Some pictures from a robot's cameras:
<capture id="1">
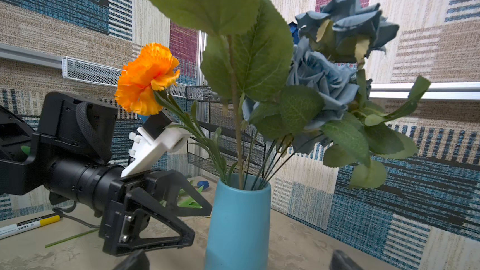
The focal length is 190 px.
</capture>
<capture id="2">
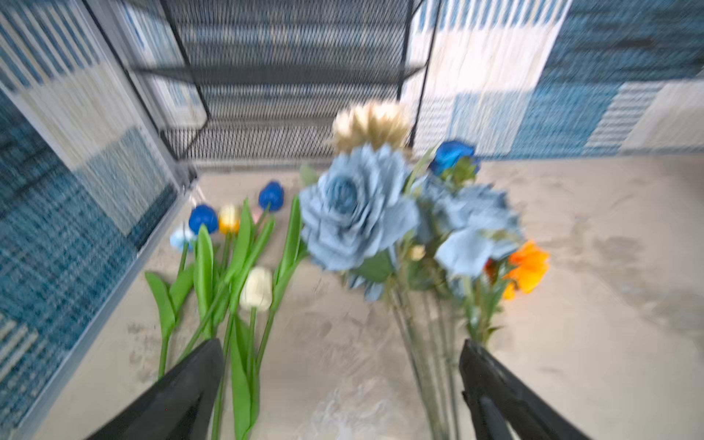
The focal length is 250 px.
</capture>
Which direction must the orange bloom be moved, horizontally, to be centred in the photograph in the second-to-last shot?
right
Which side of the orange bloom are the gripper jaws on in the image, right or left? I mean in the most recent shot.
left
